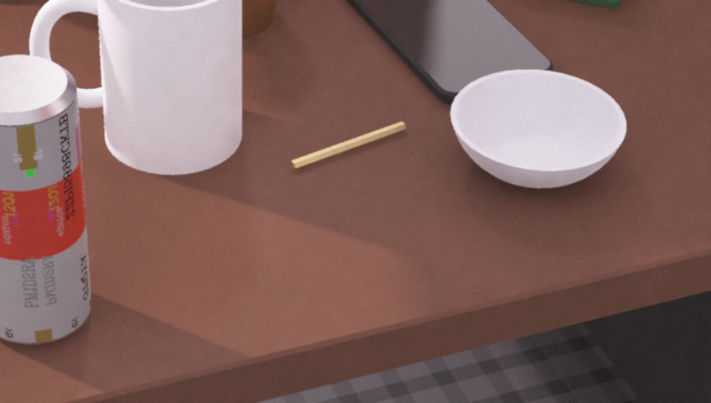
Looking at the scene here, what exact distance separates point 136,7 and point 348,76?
0.178 meters

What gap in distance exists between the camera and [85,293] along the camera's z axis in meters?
0.880

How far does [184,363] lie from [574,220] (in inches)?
8.99

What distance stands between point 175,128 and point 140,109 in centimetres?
2.1

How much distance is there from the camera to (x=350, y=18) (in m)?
1.121

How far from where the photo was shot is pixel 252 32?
1099 mm

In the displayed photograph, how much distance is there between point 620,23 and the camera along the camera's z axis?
1.127 meters

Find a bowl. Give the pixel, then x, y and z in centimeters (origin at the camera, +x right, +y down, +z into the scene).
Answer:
[537, 127], at (10.1, -4.1, 102.8)

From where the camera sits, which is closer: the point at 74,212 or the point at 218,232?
the point at 74,212

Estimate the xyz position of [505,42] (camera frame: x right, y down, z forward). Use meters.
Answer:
(0.088, -0.093, 1.090)

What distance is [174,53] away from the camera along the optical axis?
3.096 ft

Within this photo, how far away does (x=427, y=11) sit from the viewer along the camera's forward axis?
3.657 ft

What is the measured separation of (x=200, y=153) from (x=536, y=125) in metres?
0.188

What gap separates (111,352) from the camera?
34.58 inches

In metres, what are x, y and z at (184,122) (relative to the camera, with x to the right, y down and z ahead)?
(-0.089, -0.041, 0.971)

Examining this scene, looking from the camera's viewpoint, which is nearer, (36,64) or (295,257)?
(36,64)

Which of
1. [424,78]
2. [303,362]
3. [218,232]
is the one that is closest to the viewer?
[303,362]

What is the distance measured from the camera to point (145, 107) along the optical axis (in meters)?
0.966
